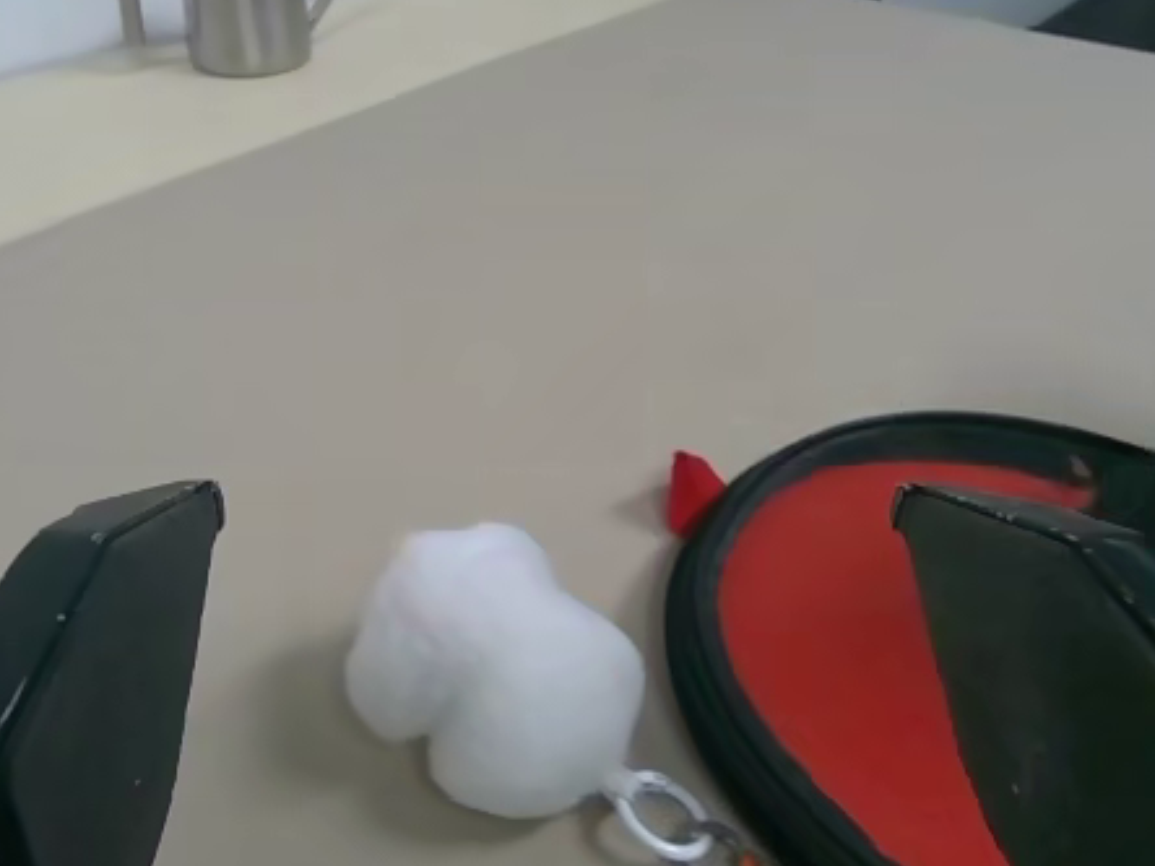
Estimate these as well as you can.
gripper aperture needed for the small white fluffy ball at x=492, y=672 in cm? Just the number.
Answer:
4.4
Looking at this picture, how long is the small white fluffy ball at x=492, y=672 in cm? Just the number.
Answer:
6.4
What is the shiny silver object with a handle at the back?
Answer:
A metal mug
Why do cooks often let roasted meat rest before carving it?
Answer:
Resting helps the meat hold on to its juices when it is cut.
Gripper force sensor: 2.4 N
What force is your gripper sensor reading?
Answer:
2.4 N
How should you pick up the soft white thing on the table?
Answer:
Close the jaws gently around its body, since it looks soft and will squash easily.
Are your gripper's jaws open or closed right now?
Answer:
Open
